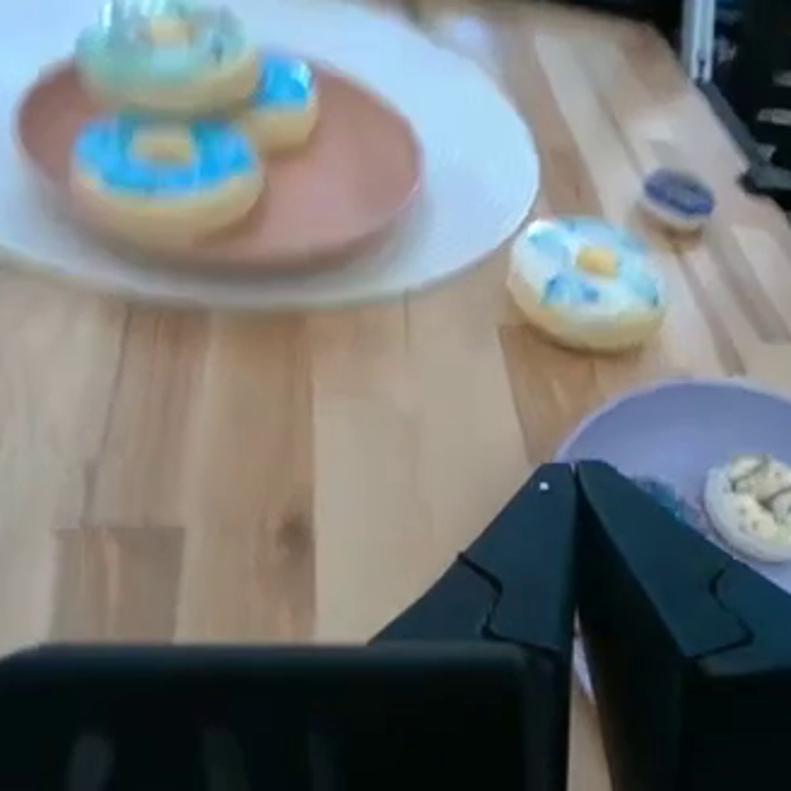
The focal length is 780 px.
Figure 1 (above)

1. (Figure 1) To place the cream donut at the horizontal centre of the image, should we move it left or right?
left
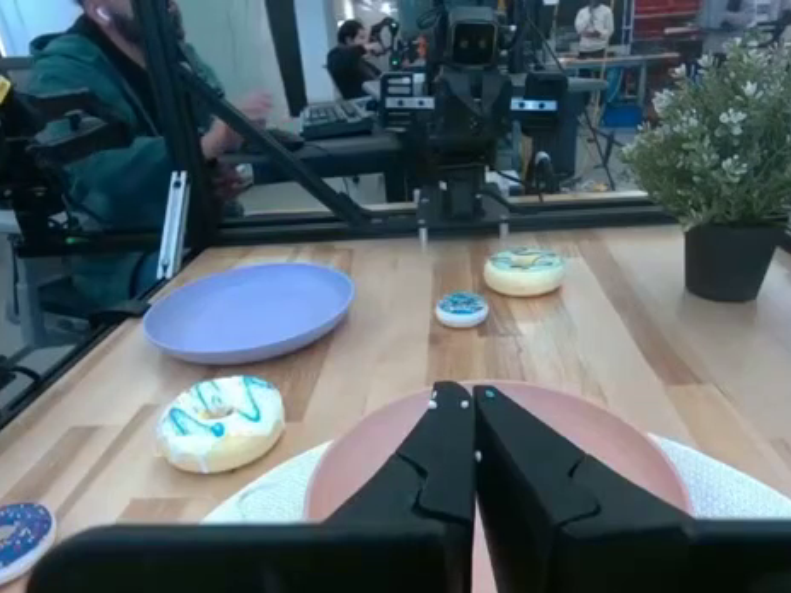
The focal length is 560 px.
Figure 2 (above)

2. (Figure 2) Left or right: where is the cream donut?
left
